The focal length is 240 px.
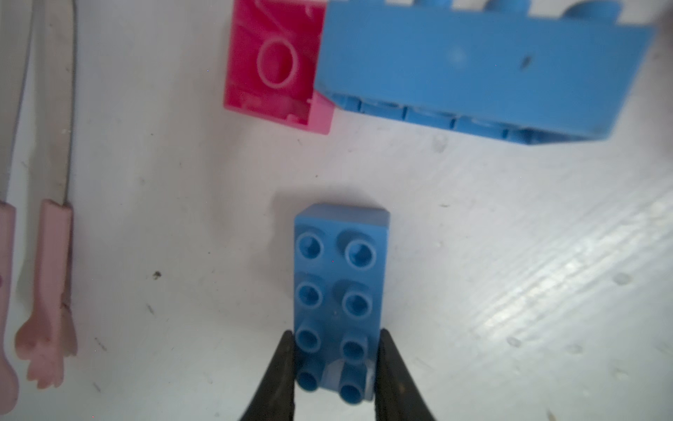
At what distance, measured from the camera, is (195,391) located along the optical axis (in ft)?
0.469

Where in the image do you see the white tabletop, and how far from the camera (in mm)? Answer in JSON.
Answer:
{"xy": [528, 255], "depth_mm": 82}

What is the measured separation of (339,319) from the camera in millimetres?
82

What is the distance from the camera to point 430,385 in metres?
0.101

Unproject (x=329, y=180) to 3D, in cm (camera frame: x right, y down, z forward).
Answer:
(-0.2, -0.9, 9.7)

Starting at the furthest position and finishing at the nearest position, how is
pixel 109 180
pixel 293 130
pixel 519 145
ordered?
pixel 109 180
pixel 293 130
pixel 519 145

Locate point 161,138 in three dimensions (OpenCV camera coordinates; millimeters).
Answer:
(-86, -31, 117)

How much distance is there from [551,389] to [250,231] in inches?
5.26

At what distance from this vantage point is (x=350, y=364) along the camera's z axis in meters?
0.084

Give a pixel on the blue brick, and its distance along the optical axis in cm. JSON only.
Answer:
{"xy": [341, 276], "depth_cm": 7.9}

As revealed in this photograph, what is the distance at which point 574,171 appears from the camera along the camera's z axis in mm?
75

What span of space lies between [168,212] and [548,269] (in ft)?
0.547

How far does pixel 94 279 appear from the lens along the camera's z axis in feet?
0.494

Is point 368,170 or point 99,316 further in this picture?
point 99,316

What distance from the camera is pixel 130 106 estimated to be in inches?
4.66

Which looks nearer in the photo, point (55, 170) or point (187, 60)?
point (187, 60)

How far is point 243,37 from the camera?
2.95 inches

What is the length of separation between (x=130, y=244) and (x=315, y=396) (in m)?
0.128

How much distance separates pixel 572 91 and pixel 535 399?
4.09 inches
